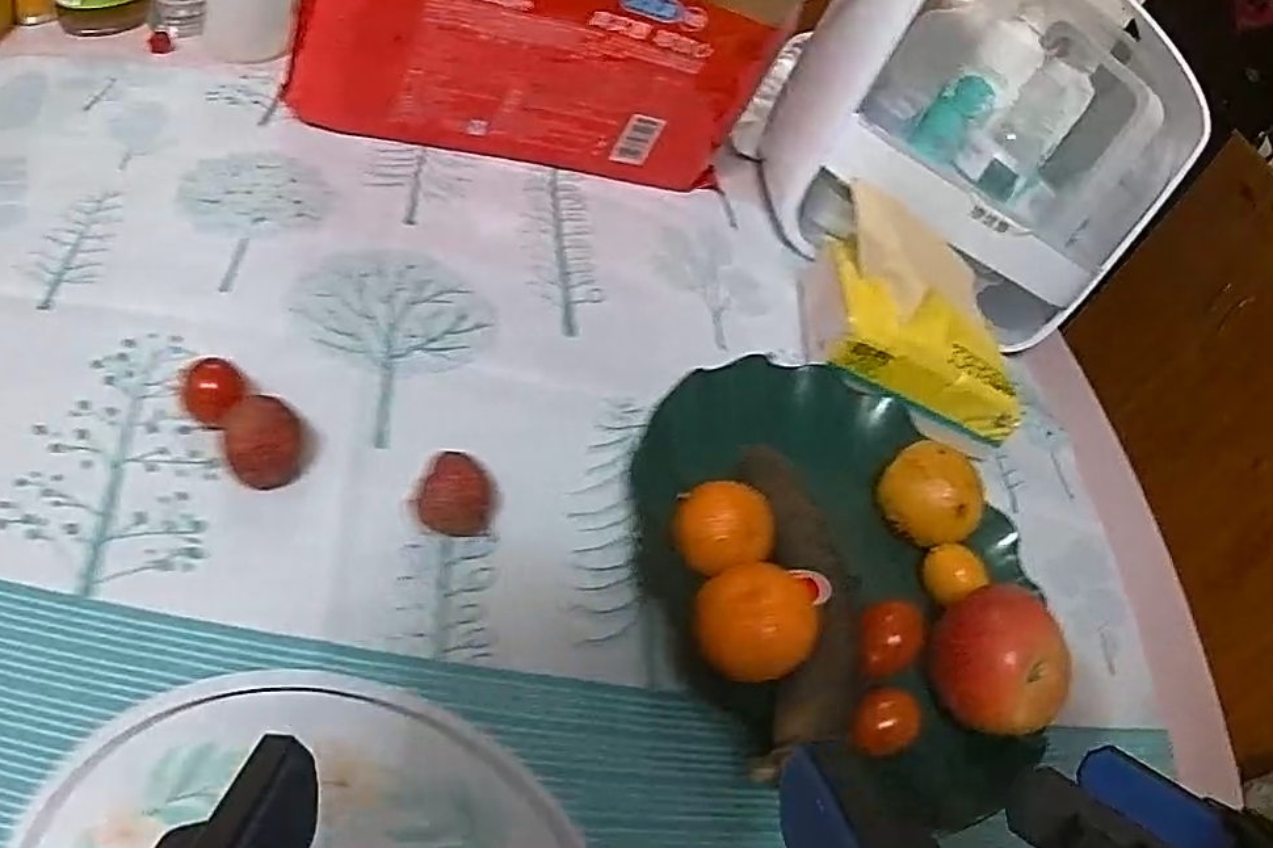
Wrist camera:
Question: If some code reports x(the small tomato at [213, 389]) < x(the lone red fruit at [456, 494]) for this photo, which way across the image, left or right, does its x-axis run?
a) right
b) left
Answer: a

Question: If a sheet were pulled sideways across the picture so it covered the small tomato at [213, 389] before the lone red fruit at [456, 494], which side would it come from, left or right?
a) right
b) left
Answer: b

